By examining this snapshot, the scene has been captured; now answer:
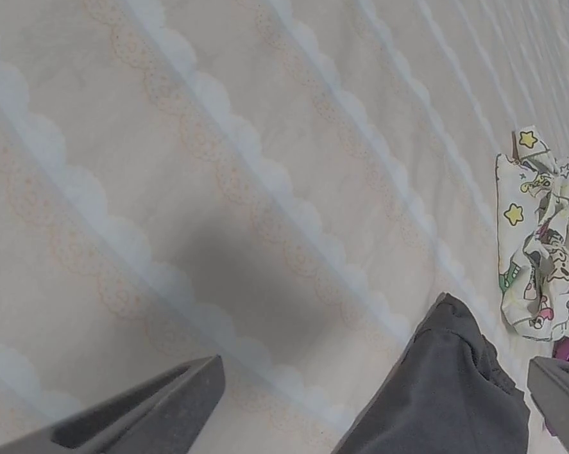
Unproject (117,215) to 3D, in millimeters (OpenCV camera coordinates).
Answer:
(-75, -4, 147)

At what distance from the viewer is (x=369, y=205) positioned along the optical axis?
215mm

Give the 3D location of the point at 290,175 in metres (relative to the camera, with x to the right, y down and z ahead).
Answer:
(0.003, -0.029, 0.188)

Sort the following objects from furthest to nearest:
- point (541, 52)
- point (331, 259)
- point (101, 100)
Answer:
point (541, 52)
point (331, 259)
point (101, 100)

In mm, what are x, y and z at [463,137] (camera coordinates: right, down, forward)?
(164, -84, 272)

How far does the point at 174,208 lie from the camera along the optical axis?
0.159 m

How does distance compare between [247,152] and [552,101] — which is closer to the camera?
[247,152]

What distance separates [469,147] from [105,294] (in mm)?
305

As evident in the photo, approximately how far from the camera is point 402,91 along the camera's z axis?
0.233 m

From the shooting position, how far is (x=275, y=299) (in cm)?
18.3

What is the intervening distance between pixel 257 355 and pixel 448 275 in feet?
0.566

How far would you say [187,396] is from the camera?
0.089m

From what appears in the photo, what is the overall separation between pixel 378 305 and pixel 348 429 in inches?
3.51

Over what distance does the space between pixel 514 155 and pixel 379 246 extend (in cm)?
25.0

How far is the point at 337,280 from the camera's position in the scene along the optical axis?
0.202 m

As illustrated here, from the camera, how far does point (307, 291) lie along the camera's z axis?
0.193 metres

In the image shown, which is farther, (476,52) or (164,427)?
(476,52)

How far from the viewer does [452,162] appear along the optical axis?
26.1 cm

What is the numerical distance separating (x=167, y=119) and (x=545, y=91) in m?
0.564

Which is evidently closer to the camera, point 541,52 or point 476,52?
point 476,52

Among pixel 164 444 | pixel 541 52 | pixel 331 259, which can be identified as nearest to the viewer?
pixel 164 444

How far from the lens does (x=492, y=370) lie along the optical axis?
0.256 metres

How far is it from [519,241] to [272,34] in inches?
12.17
